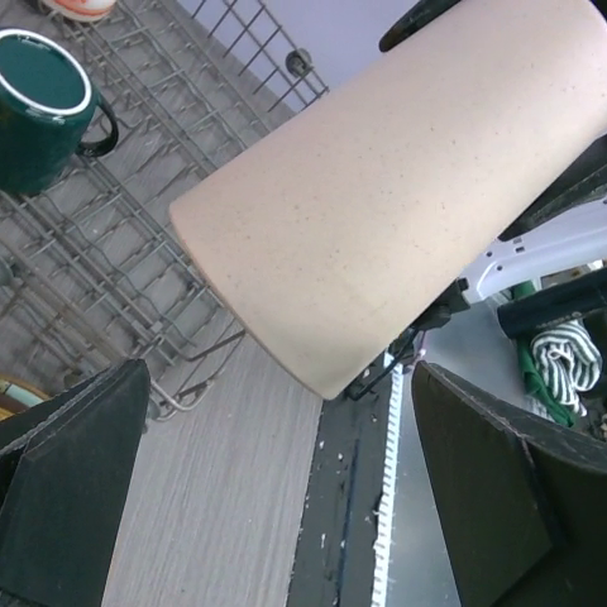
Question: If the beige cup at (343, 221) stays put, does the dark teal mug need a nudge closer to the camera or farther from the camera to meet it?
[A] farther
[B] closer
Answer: B

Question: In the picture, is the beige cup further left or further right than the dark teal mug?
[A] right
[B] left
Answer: A

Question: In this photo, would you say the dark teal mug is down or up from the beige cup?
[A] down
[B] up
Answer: B

